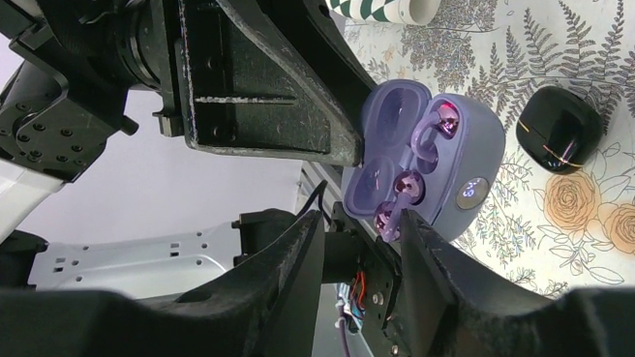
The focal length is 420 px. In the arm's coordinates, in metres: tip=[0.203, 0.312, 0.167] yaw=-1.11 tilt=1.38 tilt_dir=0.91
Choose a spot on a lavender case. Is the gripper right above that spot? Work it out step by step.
Lavender case: at (458, 177)
Where the gripper would land: (464, 222)
Offset right in the picture: about 0.015 m
Offset up in the picture: about 0.015 m
Picture right, in the arm's axes = (cos(yaw), sin(yaw)) = (cos(-1.11), sin(-1.11)) = (0.445, -0.896)
Picture up, in the arm's axes = (-sin(yaw), cos(yaw)) = (0.896, 0.445)
Move = offset right * picture right + offset up * picture up = 0.015 * (0.445, -0.896) + 0.015 * (0.896, 0.445) = (0.020, -0.007) m
Goal = tip + move = (0.203, 0.312) + (0.020, -0.007) = (0.223, 0.305) m
Distance to move = sqrt(0.020^2 + (-0.007)^2) = 0.021 m
Lined up (within 0.02 m)? 0.021 >= 0.02, so no
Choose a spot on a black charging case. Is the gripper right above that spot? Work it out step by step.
Black charging case: at (560, 124)
Where the gripper would land: (464, 222)
Offset right in the picture: about -0.028 m (measured parallel to the ground, though from here the point appears right of the landing spot)
Offset up in the picture: about 0.061 m
Picture right, in the arm's axes = (cos(yaw), sin(yaw)) = (cos(-1.11), sin(-1.11)) = (0.445, -0.896)
Picture up, in the arm's axes = (-sin(yaw), cos(yaw)) = (0.896, 0.445)
Move = offset right * picture right + offset up * picture up = -0.028 * (0.445, -0.896) + 0.061 * (0.896, 0.445) = (0.042, 0.052) m
Goal = tip + move = (0.203, 0.312) + (0.042, 0.052) = (0.245, 0.364) m
Distance to move = sqrt(0.042^2 + 0.052^2) = 0.067 m
Lined up (within 0.02 m)? 0.067 >= 0.02, so no
